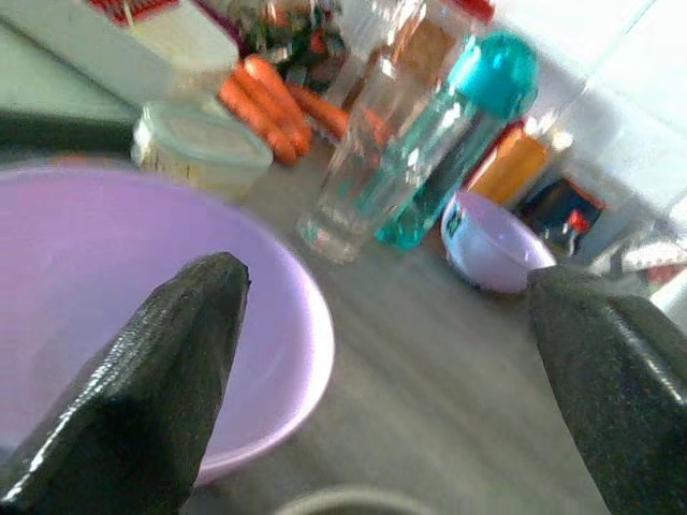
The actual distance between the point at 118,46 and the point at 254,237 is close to 189 mm.
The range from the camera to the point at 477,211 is 501 mm.
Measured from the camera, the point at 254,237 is 208 mm away.
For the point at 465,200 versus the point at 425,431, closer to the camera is the point at 425,431.
